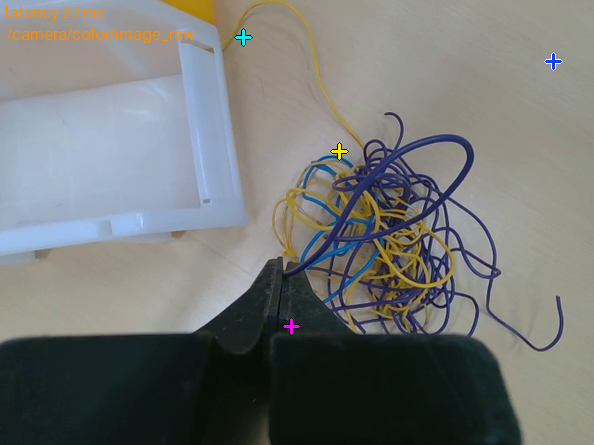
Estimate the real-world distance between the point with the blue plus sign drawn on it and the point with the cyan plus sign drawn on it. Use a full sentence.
distance from the point with the blue plus sign drawn on it to the point with the cyan plus sign drawn on it is roughly 0.216 m
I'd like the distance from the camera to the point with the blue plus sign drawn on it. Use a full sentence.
The image puts the point with the blue plus sign drawn on it at a depth of 0.250 m.
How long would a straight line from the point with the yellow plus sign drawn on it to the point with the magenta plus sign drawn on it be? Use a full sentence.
The straight-line distance between the point with the yellow plus sign drawn on it and the point with the magenta plus sign drawn on it is 0.181 m.
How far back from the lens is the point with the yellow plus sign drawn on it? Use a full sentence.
The range from the camera to the point with the yellow plus sign drawn on it is 0.244 m.
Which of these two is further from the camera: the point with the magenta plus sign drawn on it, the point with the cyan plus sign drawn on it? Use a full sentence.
Given the point with the magenta plus sign drawn on it and the point with the cyan plus sign drawn on it, the farther one from the lens is the point with the cyan plus sign drawn on it.
